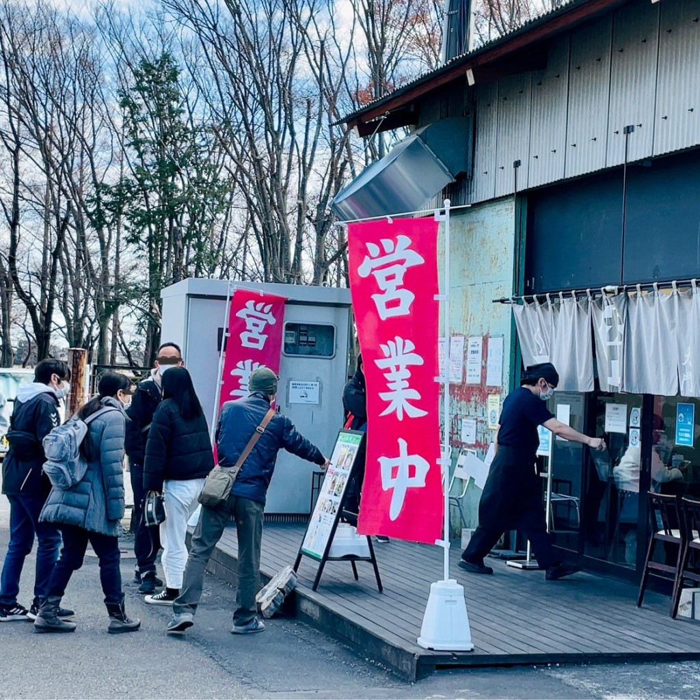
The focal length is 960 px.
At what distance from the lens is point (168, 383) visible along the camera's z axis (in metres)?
7.38

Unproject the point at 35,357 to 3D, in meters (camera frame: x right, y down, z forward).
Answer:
(-12.36, 0.31, 37.62)

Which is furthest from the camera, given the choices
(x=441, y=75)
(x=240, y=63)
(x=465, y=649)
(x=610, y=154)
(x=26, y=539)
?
(x=240, y=63)

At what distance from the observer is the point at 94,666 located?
599 cm

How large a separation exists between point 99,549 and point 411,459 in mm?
2271

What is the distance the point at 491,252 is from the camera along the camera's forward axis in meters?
10.5

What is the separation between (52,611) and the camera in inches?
267

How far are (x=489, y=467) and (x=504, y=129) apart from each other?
364cm

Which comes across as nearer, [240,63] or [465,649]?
[465,649]

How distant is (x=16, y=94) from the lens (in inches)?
977

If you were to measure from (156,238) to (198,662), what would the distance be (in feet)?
61.8

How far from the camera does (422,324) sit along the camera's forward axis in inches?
261

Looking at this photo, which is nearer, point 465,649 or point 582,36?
point 465,649

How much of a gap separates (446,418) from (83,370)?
1348cm

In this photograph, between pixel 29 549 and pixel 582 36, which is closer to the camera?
pixel 29 549

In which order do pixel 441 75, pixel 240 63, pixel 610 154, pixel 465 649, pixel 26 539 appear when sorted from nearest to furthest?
pixel 465 649, pixel 26 539, pixel 610 154, pixel 441 75, pixel 240 63

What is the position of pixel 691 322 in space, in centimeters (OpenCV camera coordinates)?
(259, -20, 726)

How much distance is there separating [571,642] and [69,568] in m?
3.48

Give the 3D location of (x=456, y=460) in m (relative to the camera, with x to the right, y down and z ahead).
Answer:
(1.24, 1.28, 11.13)

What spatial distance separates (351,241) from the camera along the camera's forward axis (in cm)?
697

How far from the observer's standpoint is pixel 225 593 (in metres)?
8.57

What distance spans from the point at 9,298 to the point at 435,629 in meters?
32.5

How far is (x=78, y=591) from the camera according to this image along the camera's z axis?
326 inches
